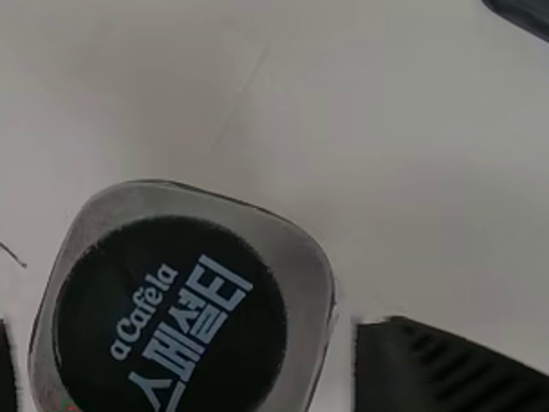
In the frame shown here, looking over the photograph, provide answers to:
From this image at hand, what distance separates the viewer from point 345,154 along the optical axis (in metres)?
0.292

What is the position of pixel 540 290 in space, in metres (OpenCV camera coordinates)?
(0.107, 0.034, 0.289)

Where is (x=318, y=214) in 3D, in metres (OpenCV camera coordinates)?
(0.017, 0.004, 0.286)

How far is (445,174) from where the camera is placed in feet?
0.964

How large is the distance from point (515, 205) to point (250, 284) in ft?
0.673

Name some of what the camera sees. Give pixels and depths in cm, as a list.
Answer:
- coffee bottle [172, 331]: 11.3 cm

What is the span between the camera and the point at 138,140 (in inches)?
11.23

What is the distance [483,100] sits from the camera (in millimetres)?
301

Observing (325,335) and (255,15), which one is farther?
(255,15)

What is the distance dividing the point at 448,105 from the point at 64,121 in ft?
0.509

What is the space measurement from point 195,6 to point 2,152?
98 millimetres

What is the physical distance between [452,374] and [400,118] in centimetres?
20.9

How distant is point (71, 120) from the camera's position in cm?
28.4

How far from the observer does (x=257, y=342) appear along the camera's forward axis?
0.115 m

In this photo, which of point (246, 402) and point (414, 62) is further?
point (414, 62)

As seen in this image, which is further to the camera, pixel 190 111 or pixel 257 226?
pixel 190 111

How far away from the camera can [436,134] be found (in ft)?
0.973

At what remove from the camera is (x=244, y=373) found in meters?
0.114
